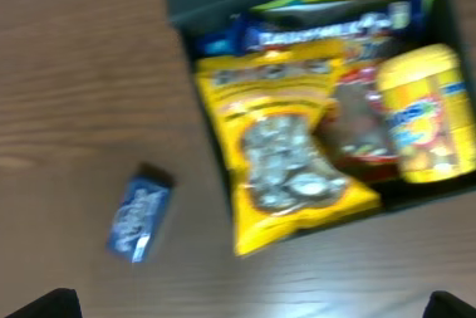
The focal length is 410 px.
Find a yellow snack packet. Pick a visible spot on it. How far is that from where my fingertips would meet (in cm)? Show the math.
Where the fingertips would meet: pixel (243, 312), depth ~ 9.5 cm
Yellow snack packet: pixel (265, 89), depth ~ 29.5 cm
Forward = object depth - fingertip depth = 29.5 - 9.5 = 20.0 cm
Right of the fingertips ~ 1.4 cm
Down from the fingertips ~ -9.0 cm
Distance = sqrt(forward**2 + right**2 + down**2) = sqrt(20.0**2 + 1.4**2 + (-9.0)**2) = 22.0 cm
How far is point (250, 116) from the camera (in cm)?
29.5
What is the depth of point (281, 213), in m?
0.298
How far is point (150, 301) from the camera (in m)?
0.404
